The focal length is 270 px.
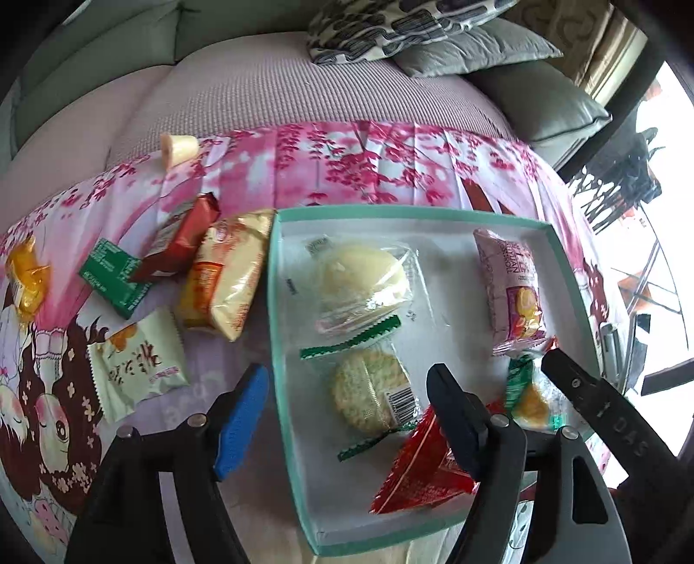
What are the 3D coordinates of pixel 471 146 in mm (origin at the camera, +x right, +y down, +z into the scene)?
(172, -208, 293)

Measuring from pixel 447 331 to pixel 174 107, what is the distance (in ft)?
1.499

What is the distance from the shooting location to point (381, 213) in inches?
7.80

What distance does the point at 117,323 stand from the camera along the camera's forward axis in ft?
0.510

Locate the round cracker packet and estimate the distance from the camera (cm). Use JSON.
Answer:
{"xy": [369, 397], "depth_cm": 14.5}

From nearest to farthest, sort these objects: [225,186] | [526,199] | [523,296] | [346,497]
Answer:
1. [346,497]
2. [523,296]
3. [225,186]
4. [526,199]

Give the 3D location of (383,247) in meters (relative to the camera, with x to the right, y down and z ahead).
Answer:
(0.030, -0.040, 0.209)

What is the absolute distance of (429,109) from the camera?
1.053 ft

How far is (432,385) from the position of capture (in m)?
0.101

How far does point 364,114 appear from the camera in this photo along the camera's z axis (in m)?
0.292

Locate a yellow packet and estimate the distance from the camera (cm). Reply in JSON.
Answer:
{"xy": [226, 282], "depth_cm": 14.4}

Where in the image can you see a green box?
(115, 278)

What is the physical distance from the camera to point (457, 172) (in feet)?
0.880

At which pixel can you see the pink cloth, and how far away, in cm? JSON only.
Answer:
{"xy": [369, 174], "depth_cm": 23.9}

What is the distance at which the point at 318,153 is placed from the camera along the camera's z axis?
0.802 ft

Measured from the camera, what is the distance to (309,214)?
0.184 meters

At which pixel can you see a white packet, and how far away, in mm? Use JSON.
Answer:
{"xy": [139, 360], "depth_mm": 135}

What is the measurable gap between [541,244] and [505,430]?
0.268 metres

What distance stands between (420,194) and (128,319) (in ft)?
0.934

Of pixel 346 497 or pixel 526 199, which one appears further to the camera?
pixel 526 199

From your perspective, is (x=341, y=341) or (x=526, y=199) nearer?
(x=341, y=341)

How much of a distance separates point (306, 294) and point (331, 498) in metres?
0.135
